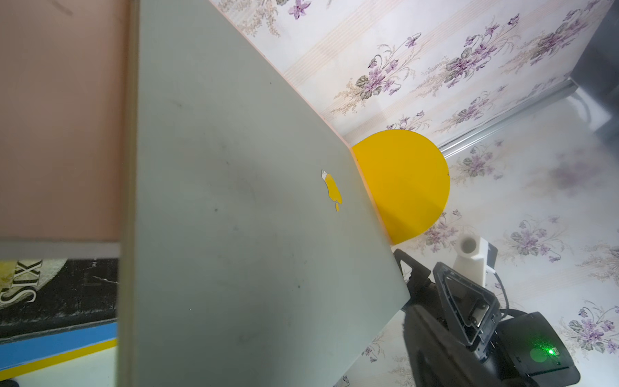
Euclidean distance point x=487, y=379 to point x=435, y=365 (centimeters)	1.8
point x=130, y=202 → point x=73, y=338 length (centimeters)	28.0
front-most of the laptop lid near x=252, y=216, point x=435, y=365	point x=435, y=365
